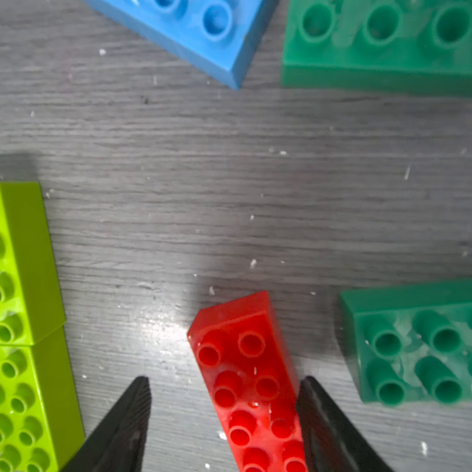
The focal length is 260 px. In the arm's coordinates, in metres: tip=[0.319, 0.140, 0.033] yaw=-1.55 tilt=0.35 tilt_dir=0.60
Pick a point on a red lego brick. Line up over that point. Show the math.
Red lego brick: pixel (244, 376)
Where the gripper would land: (230, 388)
Gap right in the picture ≈ 0.006 m
Gap up in the picture ≈ 0.006 m
Picture right, in the arm's axes = (cos(yaw), sin(yaw)) = (cos(-1.55), sin(-1.55)) = (0.021, -1.000)
Picture up, in the arm's axes = (-sin(yaw), cos(yaw)) = (1.000, 0.021)
Move = gap right * picture right + gap up * picture up = 0.006 * (0.021, -1.000) + 0.006 * (1.000, 0.021) = (0.006, -0.006) m
Target = tip + move = (0.319, 0.140) + (0.006, -0.006) = (0.325, 0.134) m
Distance to move = sqrt(0.006^2 + (-0.006)^2) = 0.008 m
Lined up already (within 0.02 m)? 0.008 < 0.02, so yes
